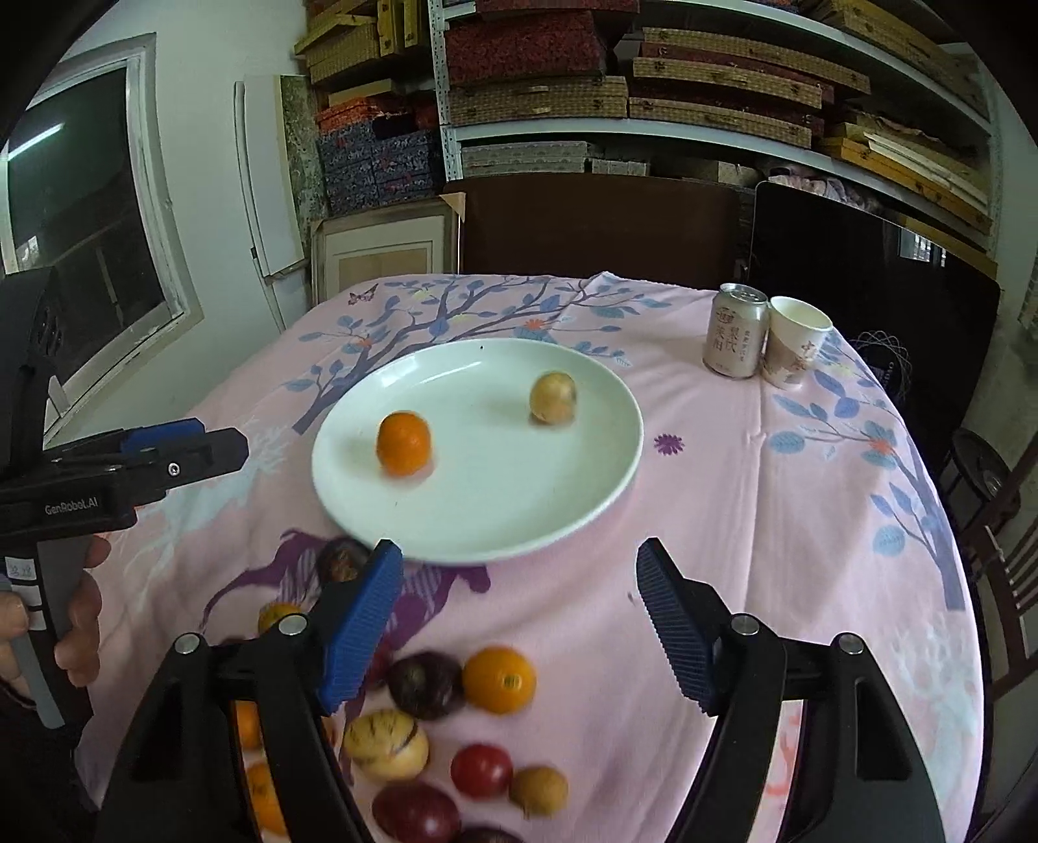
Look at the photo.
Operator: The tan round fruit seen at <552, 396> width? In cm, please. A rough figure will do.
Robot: ~4cm
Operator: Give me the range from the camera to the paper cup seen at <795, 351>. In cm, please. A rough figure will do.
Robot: ~33cm
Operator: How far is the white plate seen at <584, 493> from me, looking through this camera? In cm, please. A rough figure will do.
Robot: ~27cm
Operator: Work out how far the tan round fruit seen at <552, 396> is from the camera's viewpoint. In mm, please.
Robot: ~324mm
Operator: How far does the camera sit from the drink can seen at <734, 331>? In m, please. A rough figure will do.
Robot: ~0.35m
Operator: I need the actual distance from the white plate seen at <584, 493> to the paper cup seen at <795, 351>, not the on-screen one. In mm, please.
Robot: ~272mm
